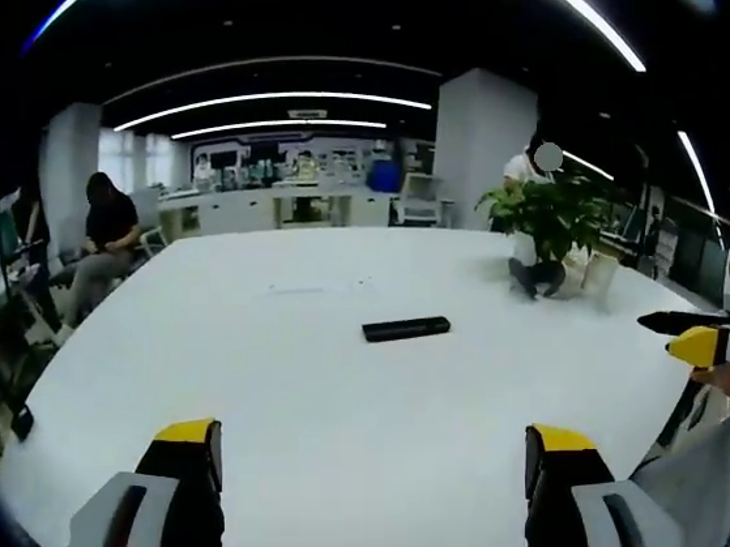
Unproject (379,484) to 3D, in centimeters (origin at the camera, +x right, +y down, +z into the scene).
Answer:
(1.1, 19.2, 19.8)

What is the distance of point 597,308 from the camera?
1.744 feet

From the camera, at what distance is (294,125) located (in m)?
4.444

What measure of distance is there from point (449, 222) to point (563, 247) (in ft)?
7.840

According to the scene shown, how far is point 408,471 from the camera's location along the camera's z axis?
8.31 inches

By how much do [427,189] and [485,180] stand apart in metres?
0.630

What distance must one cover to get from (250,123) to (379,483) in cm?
533.7

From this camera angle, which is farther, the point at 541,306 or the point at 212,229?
the point at 212,229

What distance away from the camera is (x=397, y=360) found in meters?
0.372

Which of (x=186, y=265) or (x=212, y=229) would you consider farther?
(x=212, y=229)

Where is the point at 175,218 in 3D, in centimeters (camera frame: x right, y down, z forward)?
(-219.2, -65.9, 261.0)

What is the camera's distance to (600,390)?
0.916ft

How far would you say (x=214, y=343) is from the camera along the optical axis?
0.380 m

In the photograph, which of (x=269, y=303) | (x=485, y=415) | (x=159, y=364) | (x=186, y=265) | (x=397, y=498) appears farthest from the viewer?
(x=186, y=265)

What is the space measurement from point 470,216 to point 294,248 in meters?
2.308

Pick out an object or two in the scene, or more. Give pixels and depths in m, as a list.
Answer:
- wide white counter [337, 435]: 0.253 m
- slim black remote control [405, 329]: 0.428 m

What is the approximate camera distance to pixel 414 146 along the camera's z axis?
184.78 inches

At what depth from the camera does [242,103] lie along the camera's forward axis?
383.2cm
